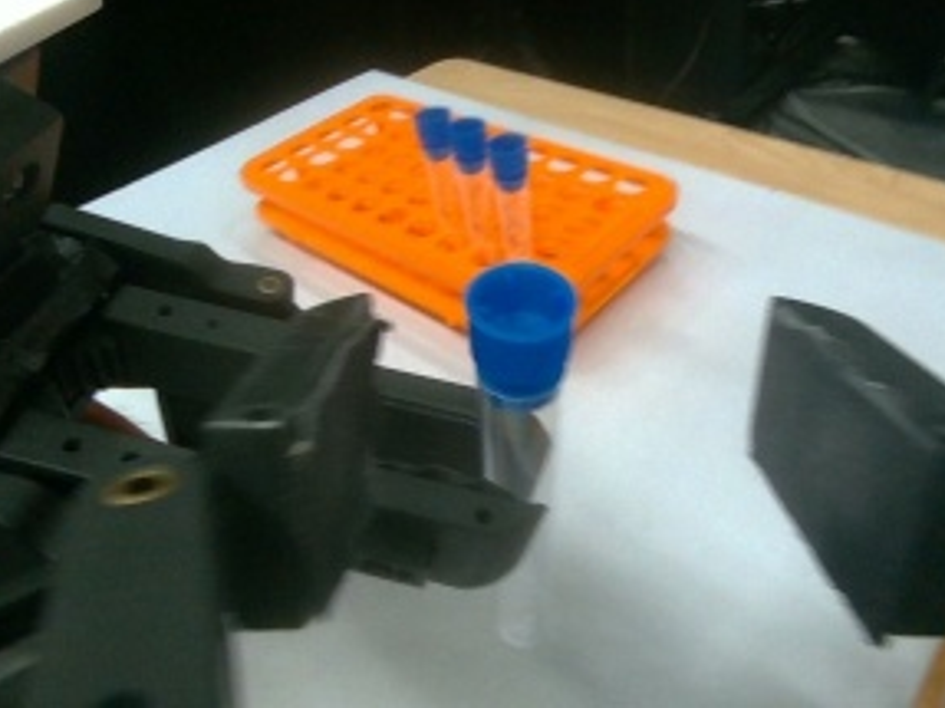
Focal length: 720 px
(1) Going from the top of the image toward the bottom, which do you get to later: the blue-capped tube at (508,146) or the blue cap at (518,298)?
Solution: the blue cap
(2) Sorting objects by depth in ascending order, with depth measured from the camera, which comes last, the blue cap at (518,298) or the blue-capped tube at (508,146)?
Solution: the blue-capped tube
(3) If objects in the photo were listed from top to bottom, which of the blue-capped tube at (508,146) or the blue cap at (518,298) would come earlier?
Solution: the blue-capped tube
